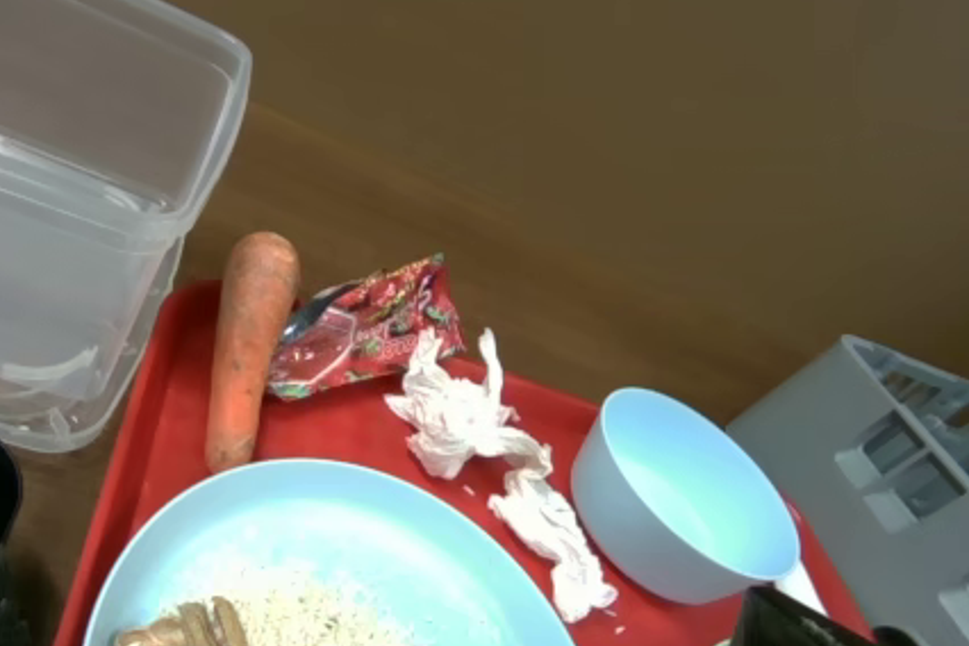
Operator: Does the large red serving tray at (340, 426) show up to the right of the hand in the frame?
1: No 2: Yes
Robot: 1
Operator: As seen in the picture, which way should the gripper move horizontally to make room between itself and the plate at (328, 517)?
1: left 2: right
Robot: 2
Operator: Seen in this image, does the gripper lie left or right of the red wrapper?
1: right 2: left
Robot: 1
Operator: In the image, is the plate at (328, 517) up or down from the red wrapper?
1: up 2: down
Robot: 2
